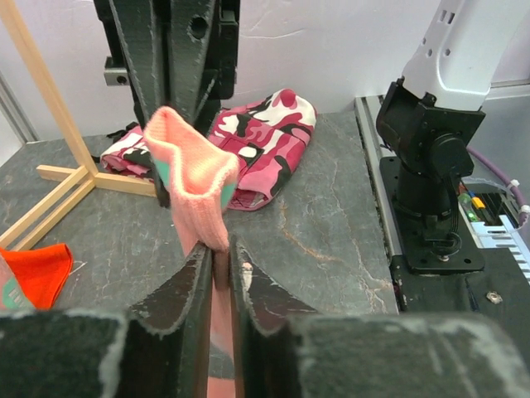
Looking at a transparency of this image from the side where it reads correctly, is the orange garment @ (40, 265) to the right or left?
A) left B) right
A) left
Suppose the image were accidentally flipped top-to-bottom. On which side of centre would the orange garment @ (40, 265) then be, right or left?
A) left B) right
A) left
